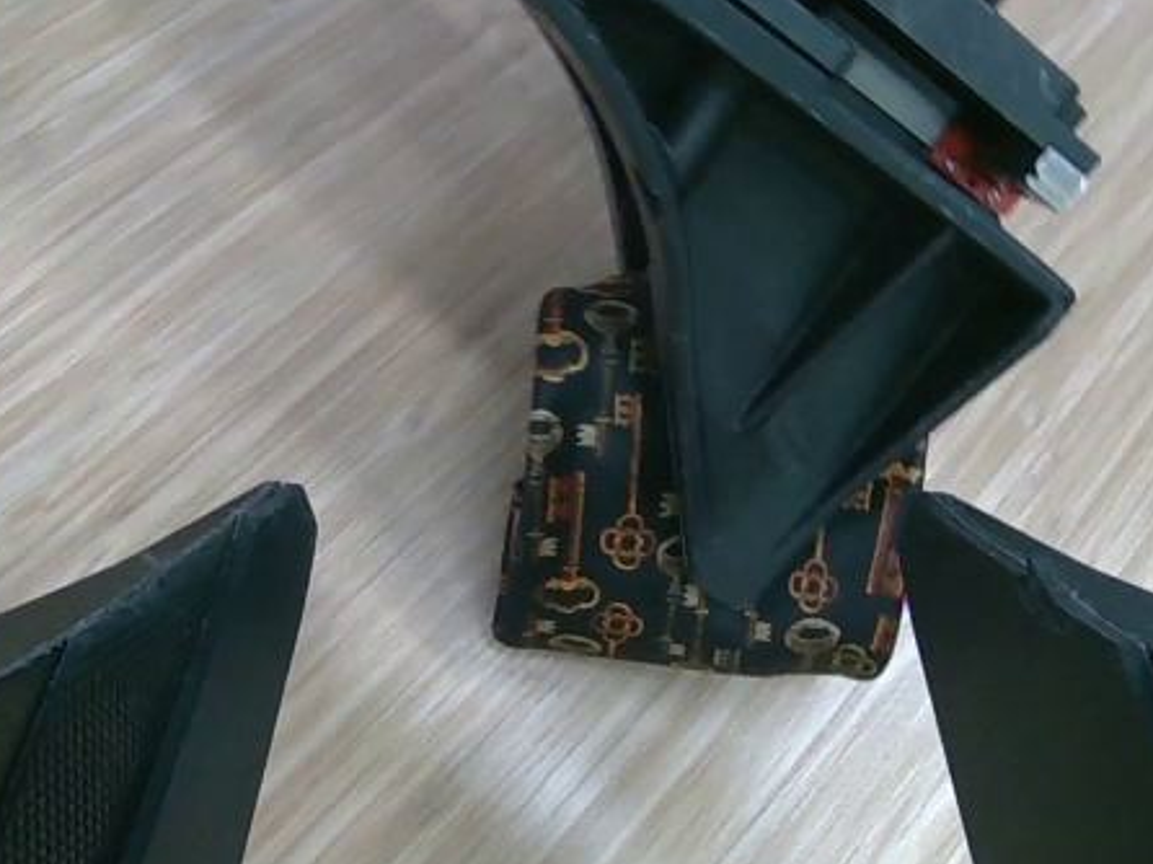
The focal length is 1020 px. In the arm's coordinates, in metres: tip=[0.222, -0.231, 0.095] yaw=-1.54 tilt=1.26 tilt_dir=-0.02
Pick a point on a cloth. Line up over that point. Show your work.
Cloth: at (593, 583)
Going straight down, the gripper lands at: (574, 578)
Offset right in the image ≈ 0.003 m
Offset up in the image ≈ 0.000 m
Image right, in the arm's axes = (cos(yaw), sin(yaw)) = (cos(-1.54), sin(-1.54)) = (0.031, -1.000)
Image up, in the arm's axes = (-sin(yaw), cos(yaw)) = (1.000, 0.031)
Move = offset right × image right + offset up × image up = 0.003 × (0.031, -1.000) + 0.000 × (1.000, 0.031) = (0.000, -0.003) m
New position = tip + move = (0.222, -0.231) + (0.000, -0.003) = (0.222, -0.234) m
Distance to move = √(0.000² + (-0.003)²) = 0.003 m
Already lined up (within 0.02 m)? 0.003 < 0.02, so yes
